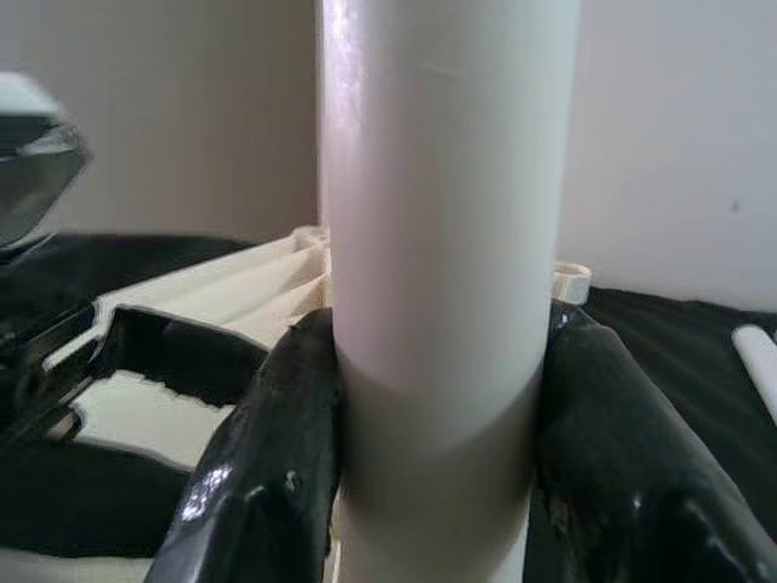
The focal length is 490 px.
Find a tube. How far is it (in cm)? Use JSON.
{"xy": [446, 91], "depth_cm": 5.8}
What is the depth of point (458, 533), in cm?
7.4
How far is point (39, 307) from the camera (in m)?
0.118
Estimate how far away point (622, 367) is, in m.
0.067
